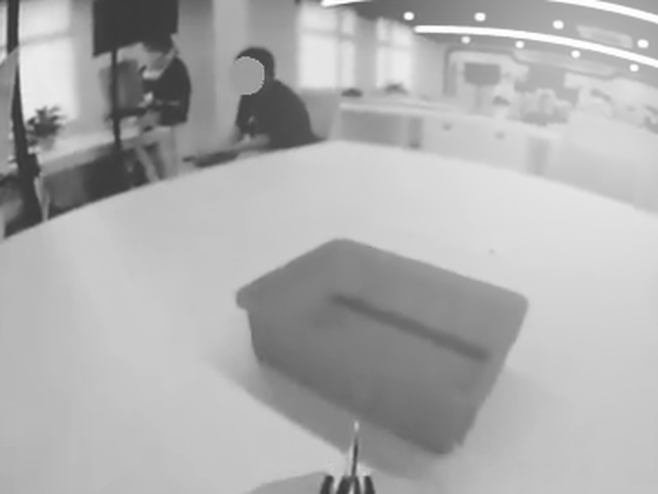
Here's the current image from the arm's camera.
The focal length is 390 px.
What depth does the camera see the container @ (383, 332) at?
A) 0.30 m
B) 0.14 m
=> A
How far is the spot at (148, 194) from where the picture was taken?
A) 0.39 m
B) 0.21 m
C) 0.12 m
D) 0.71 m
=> D
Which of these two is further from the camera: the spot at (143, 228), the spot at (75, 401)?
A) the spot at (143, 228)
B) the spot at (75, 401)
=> A
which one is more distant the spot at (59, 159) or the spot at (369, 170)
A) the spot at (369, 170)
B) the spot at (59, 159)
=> B
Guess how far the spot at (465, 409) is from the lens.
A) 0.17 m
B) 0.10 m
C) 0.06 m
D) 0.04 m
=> A
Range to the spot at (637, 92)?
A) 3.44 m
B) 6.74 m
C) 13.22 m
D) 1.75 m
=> A
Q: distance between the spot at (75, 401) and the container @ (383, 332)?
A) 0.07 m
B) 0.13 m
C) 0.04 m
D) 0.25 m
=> D
